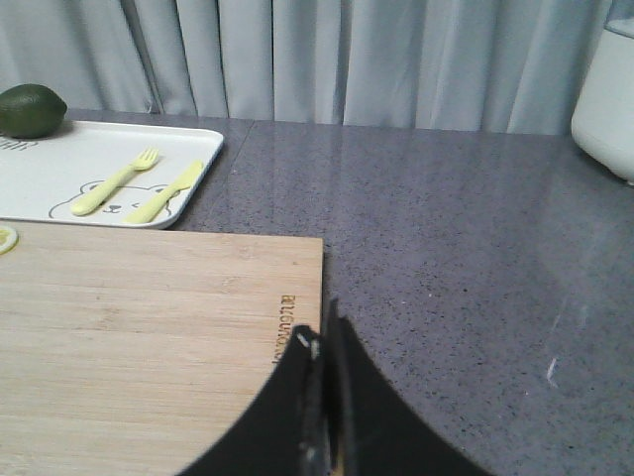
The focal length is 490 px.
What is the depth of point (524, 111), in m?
0.73
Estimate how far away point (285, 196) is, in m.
0.54
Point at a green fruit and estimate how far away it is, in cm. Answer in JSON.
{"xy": [32, 109], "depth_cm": 60.7}
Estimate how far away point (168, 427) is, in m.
0.26
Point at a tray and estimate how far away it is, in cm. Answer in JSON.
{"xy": [47, 173], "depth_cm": 55.3}
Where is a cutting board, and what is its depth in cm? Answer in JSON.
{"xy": [144, 336], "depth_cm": 31.8}
